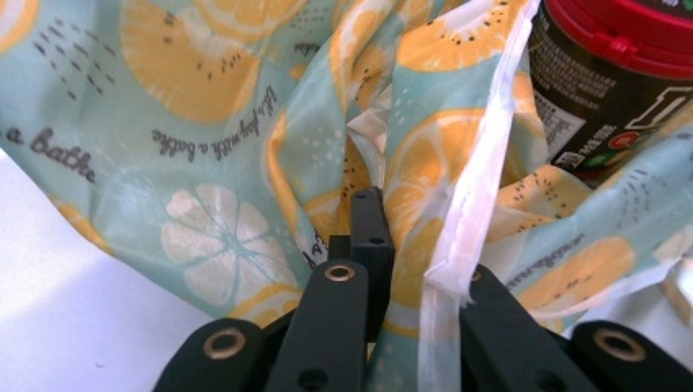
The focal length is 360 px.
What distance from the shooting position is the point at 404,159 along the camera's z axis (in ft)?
0.269

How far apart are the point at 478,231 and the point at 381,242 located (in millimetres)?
23

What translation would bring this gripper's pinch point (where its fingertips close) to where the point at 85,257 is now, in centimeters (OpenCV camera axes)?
(-11.1, 1.6, 2.4)

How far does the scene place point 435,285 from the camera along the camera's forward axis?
0.063 meters

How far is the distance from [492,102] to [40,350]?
0.162 m

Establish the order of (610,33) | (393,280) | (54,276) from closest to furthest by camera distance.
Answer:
(393,280) < (610,33) < (54,276)

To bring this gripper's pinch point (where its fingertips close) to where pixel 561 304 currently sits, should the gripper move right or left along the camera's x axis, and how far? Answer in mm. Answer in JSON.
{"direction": "right", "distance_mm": 51}

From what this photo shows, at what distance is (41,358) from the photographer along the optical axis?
12.0 centimetres

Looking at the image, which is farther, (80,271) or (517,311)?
(80,271)

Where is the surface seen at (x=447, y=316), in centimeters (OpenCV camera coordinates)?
(1.8, 2.1, 6.2)

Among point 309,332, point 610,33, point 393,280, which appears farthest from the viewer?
point 610,33

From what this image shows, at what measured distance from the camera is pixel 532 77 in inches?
5.18

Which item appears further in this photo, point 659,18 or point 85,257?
point 85,257

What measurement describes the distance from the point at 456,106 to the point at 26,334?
0.159 meters

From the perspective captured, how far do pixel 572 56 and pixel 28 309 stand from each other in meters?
0.208

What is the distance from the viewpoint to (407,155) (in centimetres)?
8.2

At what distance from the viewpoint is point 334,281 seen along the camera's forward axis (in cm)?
6.9

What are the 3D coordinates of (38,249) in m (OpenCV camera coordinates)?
(-0.121, 0.021, 0.138)

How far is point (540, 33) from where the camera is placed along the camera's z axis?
12.4 cm

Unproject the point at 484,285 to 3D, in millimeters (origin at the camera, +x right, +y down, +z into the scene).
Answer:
(26, 17, 67)

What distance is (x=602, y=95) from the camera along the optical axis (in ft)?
0.382

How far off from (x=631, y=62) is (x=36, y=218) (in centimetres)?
22.1

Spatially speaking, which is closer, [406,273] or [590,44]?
[406,273]

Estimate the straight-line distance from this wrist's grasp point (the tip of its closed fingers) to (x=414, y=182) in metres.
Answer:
0.036

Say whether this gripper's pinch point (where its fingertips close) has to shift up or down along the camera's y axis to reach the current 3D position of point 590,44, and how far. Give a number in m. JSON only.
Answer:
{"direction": "up", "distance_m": 0.054}

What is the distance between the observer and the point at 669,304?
121mm

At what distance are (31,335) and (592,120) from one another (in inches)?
8.33
